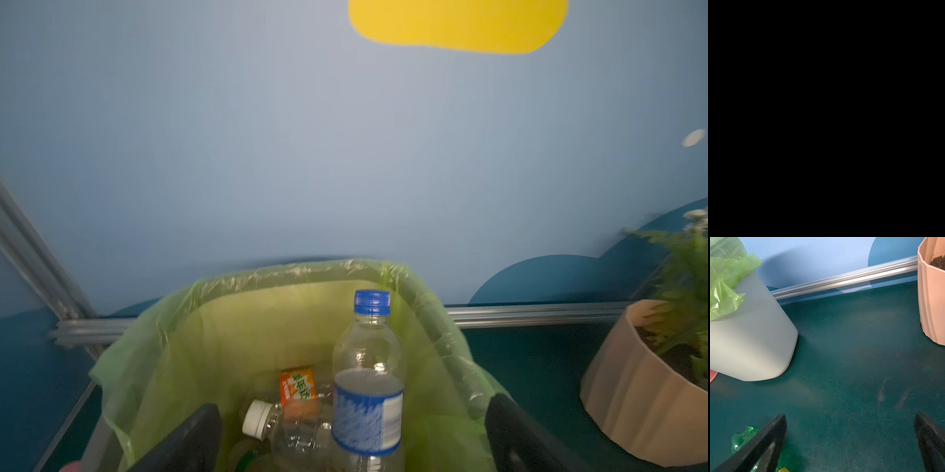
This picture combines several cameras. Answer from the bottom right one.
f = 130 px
**Question:** Check the distance from my fingertips to the green bottle seen at column 744, row 437. Report lengths in centimeters. Return JSON.
**Answer:** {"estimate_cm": 33.1}

